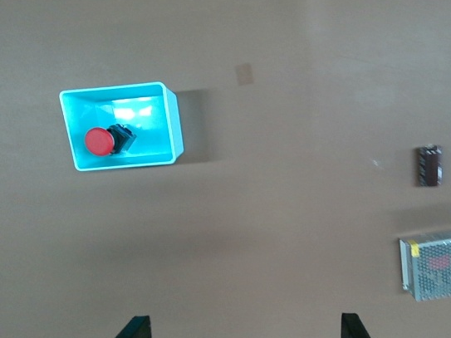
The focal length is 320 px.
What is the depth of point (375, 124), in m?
0.496
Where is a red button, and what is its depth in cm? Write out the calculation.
Pixel: (98, 139)
Endpoints: (85, 141), (114, 141)
Size in the image = 114 − 85 = 29 px
Actual size ≈ 3.8 cm
Distance = focal length × actual size / size in the image = 320 × 3.8 / 29 = 41.9 cm
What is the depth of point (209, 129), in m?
0.502
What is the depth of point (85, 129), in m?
0.469
